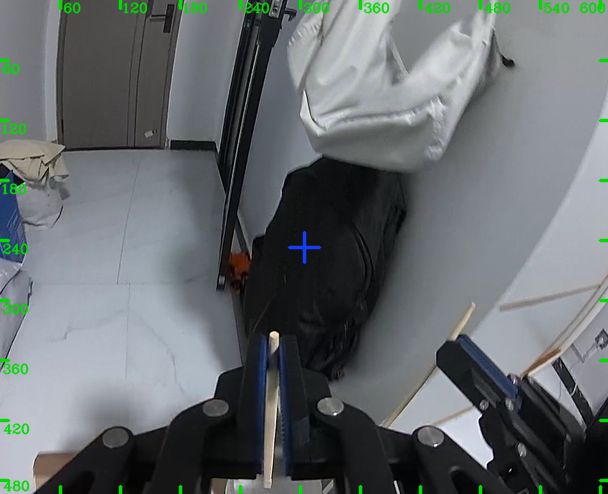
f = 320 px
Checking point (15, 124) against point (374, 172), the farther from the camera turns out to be point (15, 124).
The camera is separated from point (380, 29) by 31.0 centimetres.
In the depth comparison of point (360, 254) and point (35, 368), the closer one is point (360, 254).
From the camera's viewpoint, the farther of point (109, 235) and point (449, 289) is point (109, 235).
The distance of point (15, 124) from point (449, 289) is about 200.3 centimetres.
